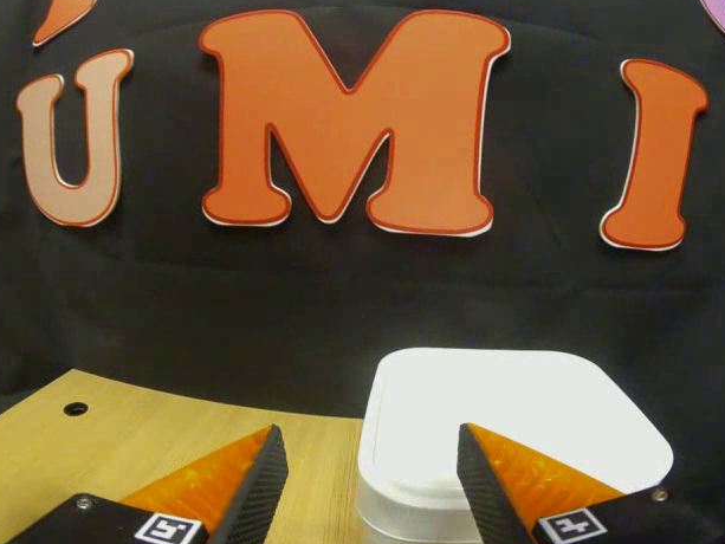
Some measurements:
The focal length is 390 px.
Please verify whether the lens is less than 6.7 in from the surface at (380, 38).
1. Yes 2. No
2
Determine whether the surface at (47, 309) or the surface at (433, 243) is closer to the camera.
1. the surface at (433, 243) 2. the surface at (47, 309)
1
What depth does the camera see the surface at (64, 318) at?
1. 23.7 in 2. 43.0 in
1
